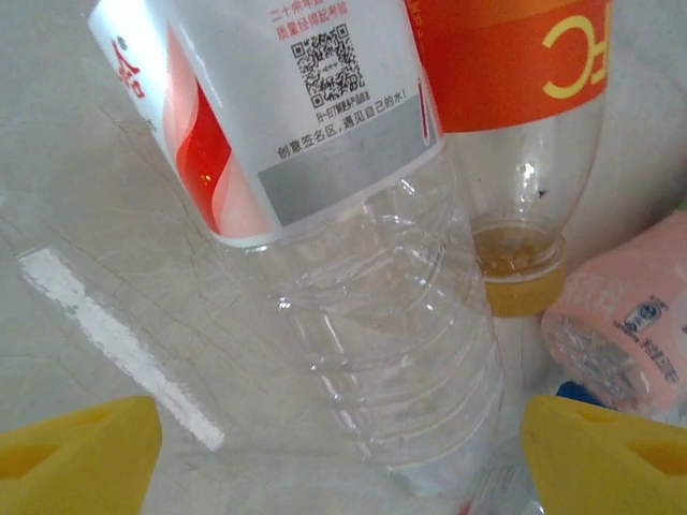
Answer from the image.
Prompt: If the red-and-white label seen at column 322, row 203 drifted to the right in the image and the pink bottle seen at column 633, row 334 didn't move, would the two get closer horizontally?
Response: yes

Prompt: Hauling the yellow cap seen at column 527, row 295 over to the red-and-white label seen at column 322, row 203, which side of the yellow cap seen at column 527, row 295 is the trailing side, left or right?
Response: right

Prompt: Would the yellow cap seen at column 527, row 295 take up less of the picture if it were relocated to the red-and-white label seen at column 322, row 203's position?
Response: no

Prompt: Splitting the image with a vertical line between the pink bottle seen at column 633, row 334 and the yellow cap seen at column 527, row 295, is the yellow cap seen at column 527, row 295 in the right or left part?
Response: left

